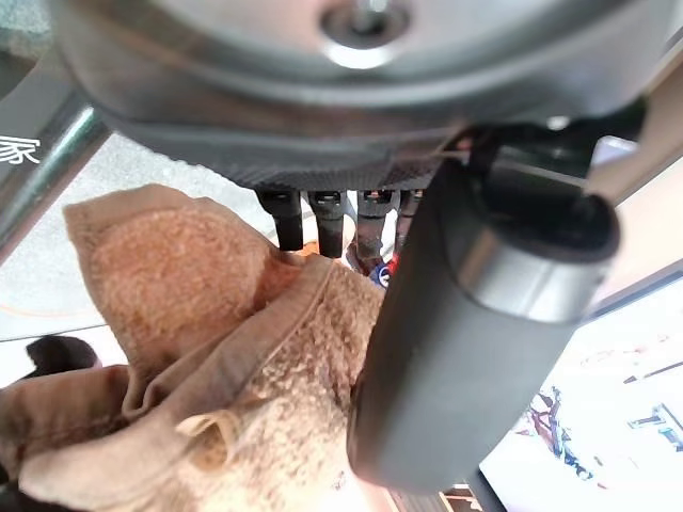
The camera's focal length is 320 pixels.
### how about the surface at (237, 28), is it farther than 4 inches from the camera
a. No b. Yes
a.

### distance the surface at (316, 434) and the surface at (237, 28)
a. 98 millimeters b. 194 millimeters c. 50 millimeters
a.

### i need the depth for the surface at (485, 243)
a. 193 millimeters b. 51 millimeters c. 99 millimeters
b.

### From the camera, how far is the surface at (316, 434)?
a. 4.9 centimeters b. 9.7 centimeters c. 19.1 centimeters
b.

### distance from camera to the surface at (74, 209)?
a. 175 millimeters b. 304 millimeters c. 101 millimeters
c.

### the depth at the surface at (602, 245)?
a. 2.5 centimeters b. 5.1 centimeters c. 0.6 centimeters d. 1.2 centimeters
b.

